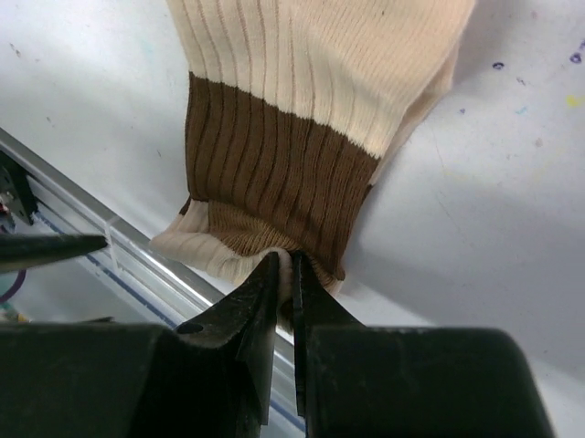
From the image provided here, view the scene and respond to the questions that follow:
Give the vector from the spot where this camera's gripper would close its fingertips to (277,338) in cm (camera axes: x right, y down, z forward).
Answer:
(-0.8, 5.3, 6.4)

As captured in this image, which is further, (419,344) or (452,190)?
(452,190)

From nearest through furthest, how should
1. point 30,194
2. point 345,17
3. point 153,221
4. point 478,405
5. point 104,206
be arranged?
point 478,405 → point 345,17 → point 153,221 → point 104,206 → point 30,194

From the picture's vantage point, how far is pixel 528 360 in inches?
1.24

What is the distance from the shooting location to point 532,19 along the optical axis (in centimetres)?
7.8

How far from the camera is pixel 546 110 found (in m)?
0.085

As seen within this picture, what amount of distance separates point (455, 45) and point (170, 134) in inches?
5.11

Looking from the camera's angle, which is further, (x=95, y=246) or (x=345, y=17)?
(x=95, y=246)

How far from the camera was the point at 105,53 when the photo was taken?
161 millimetres

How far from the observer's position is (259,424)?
10.1 centimetres

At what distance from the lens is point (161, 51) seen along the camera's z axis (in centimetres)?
14.3

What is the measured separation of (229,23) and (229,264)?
8.9cm

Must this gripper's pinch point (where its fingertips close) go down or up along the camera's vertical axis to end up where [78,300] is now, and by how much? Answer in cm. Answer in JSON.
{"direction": "down", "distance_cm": 7.7}

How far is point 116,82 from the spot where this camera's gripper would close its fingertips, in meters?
0.118

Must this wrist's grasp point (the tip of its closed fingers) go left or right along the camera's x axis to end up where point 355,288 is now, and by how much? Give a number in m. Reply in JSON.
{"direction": "right", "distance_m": 0.029}

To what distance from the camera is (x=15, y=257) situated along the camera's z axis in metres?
0.107

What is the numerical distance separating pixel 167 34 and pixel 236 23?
4.4cm

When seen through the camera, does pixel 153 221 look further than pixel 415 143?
Yes

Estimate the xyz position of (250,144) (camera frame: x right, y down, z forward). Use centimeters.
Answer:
(-1.8, -2.7, 13.2)

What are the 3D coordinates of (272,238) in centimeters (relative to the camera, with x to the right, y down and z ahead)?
(-1.1, 0.9, 14.3)

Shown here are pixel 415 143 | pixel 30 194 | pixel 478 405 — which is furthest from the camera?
pixel 30 194

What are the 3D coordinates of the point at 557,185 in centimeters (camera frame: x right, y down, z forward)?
(6.7, -0.8, 9.2)

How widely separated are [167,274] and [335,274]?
0.476 ft

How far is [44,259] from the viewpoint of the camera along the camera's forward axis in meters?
0.113

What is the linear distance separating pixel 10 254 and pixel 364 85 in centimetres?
11.3

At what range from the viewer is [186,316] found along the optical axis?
266 mm

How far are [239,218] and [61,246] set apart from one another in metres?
0.063
